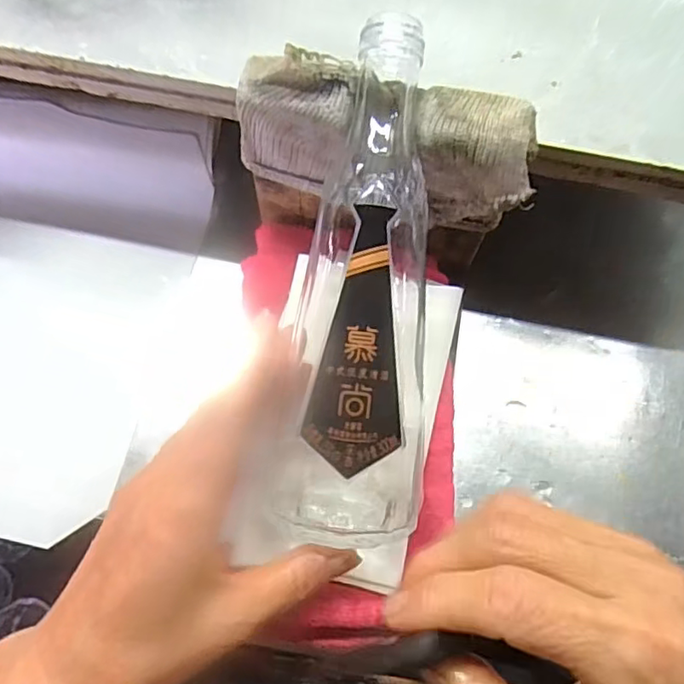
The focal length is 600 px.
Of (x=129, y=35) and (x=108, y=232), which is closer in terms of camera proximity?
(x=129, y=35)

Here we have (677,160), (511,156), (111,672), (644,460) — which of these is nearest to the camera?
(111,672)

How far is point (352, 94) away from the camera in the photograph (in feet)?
0.823

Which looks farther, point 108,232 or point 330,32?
point 108,232

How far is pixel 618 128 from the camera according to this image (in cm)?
27.9

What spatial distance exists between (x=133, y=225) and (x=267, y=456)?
23.8 centimetres

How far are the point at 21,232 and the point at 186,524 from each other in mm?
281

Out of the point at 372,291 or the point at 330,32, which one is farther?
the point at 330,32

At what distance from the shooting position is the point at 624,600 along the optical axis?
0.165 metres

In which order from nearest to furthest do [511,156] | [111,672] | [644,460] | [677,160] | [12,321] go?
[111,672]
[511,156]
[677,160]
[644,460]
[12,321]

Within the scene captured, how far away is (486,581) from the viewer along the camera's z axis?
6.72 inches

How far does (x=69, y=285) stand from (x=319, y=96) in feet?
0.803

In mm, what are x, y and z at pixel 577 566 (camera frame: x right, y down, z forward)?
(68, 65, 175)

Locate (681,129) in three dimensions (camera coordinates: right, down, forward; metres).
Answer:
(0.157, -0.098, 0.279)

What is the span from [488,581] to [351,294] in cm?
11.2

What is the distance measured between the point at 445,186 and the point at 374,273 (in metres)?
0.068

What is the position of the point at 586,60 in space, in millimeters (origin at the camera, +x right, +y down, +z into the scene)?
(116, -134, 287)

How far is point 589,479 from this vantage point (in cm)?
34.4

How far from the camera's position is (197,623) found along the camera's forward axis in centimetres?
21.4

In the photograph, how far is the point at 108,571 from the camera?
0.698 feet

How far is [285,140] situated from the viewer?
0.874 ft

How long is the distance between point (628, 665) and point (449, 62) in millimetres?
257

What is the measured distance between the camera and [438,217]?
288mm
